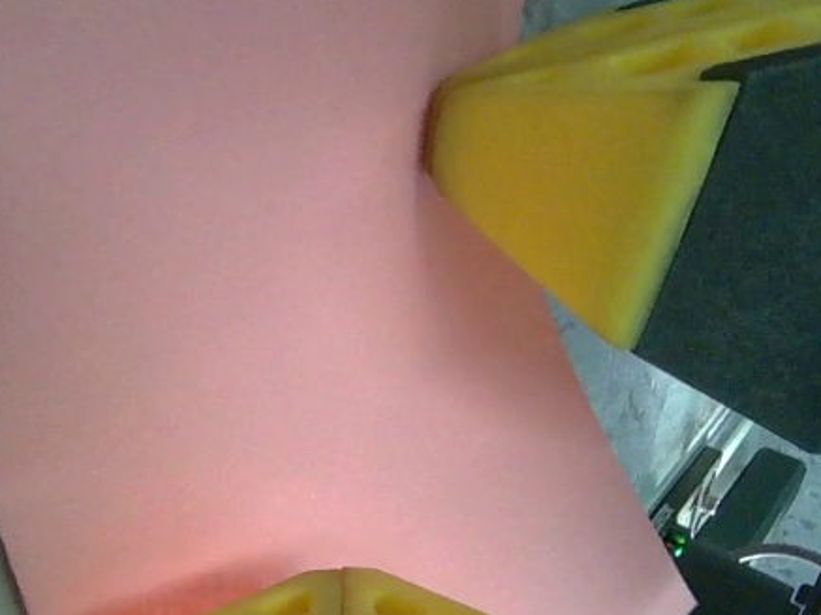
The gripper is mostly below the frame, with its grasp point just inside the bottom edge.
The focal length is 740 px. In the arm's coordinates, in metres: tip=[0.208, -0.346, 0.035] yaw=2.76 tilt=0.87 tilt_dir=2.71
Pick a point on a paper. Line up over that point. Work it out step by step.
Paper: at (245, 362)
Spot straight below the gripper: (231, 539)
Error right in the image ≈ 0.006 m
Error up in the image ≈ 0.026 m
Image right, in the arm's axes = (cos(yaw), sin(yaw)) = (cos(2.76), sin(2.76)) = (-0.928, 0.372)
Image up, in the arm's axes = (-sin(yaw), cos(yaw)) = (-0.372, -0.928)
Move = error right × image right + error up × image up = 0.006 × (-0.928, 0.372) + 0.026 × (-0.372, -0.928) = (-0.015, -0.022) m
Goal = tip + move = (0.208, -0.346) + (-0.015, -0.022) = (0.193, -0.368) m
Length of the move = √((-0.015)² + (-0.022)²) = 0.027 m
Lined up to begin with (within 0.02 m)? 0.027 ≥ 0.02, so no
